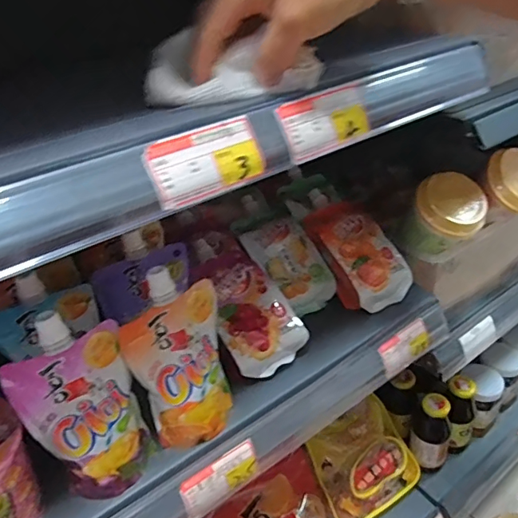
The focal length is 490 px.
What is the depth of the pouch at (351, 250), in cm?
58.4
